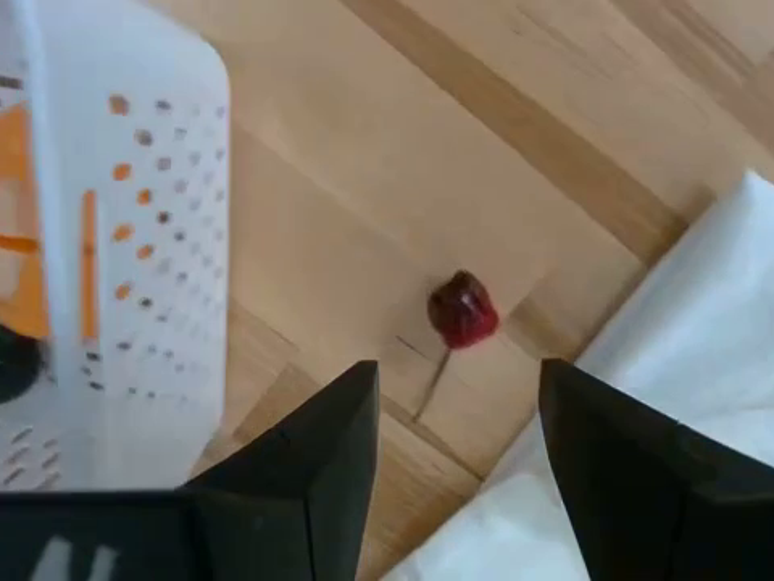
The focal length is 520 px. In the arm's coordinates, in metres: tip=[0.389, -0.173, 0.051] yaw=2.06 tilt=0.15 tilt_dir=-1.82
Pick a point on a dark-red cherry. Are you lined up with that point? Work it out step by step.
Dark-red cherry: at (461, 312)
Spot straight below the gripper: (469, 323)
Gap right in the image ≈ -0.002 m
Gap up in the image ≈ 0.003 m
Image right, in the arm's axes = (cos(yaw), sin(yaw)) = (cos(2.06), sin(2.06)) = (-0.470, 0.883)
Image up, in the arm's axes = (-sin(yaw), cos(yaw)) = (-0.883, -0.470)
Move = gap right × image right + gap up × image up = -0.002 × (-0.470, 0.883) + 0.003 × (-0.883, -0.470) = (-0.002, -0.003) m
New position = tip + move = (0.389, -0.173) + (-0.002, -0.003) = (0.387, -0.176) m
Length of the move = √((-0.002)² + (-0.003)²) = 0.004 m
Lined up (within 0.02 m)? 0.004 < 0.02, so yes
